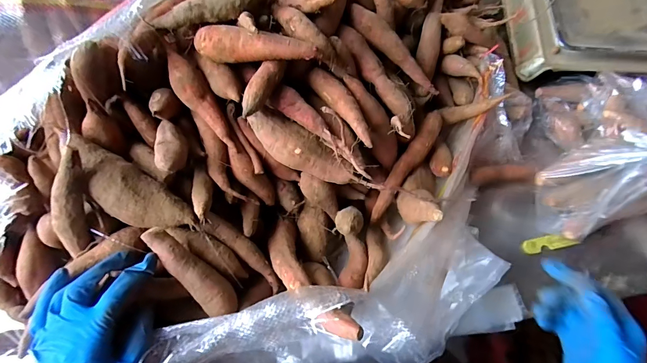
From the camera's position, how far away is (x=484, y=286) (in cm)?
40.7

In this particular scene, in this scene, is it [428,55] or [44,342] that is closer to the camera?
[44,342]

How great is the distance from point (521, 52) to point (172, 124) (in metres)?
0.577

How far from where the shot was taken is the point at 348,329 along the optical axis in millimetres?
305

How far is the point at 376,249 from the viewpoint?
17.05 inches

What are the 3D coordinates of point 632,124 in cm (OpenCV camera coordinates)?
(45.2, -8.3, 50.5)

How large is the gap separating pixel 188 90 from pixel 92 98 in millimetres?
104

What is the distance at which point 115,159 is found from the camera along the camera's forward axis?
1.218 ft

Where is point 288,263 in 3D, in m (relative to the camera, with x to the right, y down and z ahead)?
(-0.038, 0.091, 0.383)

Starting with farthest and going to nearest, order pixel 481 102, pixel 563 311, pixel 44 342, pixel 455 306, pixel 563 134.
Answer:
pixel 563 134
pixel 481 102
pixel 455 306
pixel 563 311
pixel 44 342

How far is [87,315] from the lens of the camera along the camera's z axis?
0.305 m

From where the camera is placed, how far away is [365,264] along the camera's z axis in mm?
420

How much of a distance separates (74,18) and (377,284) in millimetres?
488

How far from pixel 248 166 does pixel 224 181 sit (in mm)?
33

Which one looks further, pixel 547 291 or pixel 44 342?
pixel 547 291

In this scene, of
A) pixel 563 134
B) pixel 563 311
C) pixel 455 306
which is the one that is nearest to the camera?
pixel 563 311

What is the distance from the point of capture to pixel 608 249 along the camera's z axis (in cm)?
51.7

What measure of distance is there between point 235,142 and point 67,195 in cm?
17.6

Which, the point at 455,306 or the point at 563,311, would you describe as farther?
the point at 455,306

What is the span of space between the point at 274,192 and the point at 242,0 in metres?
0.224

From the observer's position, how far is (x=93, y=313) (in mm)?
305

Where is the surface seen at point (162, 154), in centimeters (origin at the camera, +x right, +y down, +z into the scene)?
(-17.0, -2.9, 36.6)

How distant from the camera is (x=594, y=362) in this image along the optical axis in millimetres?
318
